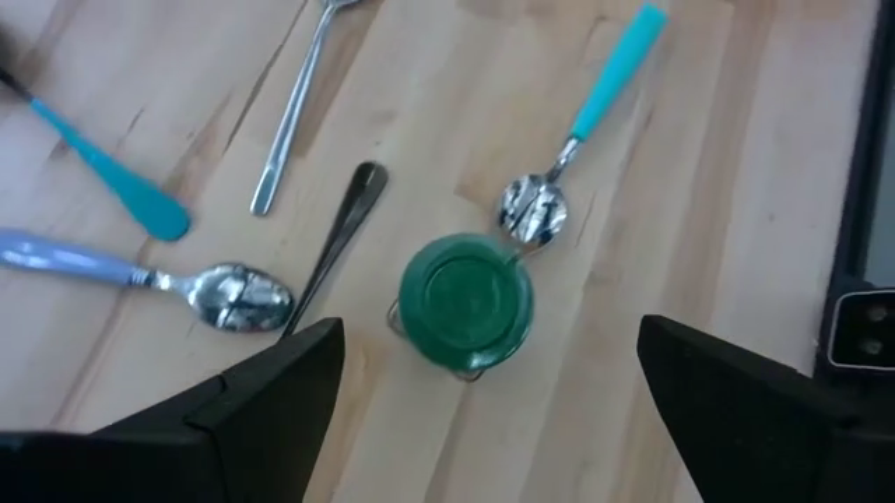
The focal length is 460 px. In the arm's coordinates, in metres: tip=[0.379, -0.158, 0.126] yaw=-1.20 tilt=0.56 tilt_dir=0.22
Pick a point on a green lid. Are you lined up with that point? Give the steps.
Green lid: pixel (464, 298)
Where the gripper would land: (475, 338)
Error right in the image ≈ -0.003 m
Error up in the image ≈ 0.013 m
Image right, in the arm's axes = (cos(yaw), sin(yaw)) = (cos(-1.20), sin(-1.20)) = (0.362, -0.932)
Image up, in the arm's axes = (-sin(yaw), cos(yaw)) = (0.932, 0.362)
Move = error right * image right + error up * image up = -0.003 * (0.362, -0.932) + 0.013 * (0.932, 0.362) = (0.011, 0.008) m
Goal = tip + move = (0.379, -0.158) + (0.011, 0.008) = (0.390, -0.150) m
Length of the move = sqrt(0.011^2 + 0.008^2) = 0.014 m
Lined up (within 0.02 m)? 0.014 < 0.02, so yes
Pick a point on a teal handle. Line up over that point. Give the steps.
Teal handle: pixel (641, 34)
Where the gripper would land: (475, 338)
Error right in the image ≈ 0.122 m
Error up in the image ≈ 0.190 m
Image right, in the arm's axes = (cos(yaw), sin(yaw)) = (cos(-1.20), sin(-1.20)) = (0.362, -0.932)
Image up, in the arm's axes = (-sin(yaw), cos(yaw)) = (0.932, 0.362)
Move = error right * image right + error up * image up = 0.122 * (0.362, -0.932) + 0.190 * (0.932, 0.362) = (0.221, -0.045) m
Goal = tip + move = (0.379, -0.158) + (0.221, -0.045) = (0.600, -0.203) m
Length of the move = sqrt(0.221^2 + (-0.045)^2) = 0.226 m
Lined up before the move (within 0.02 m)? 0.226 >= 0.02, so no
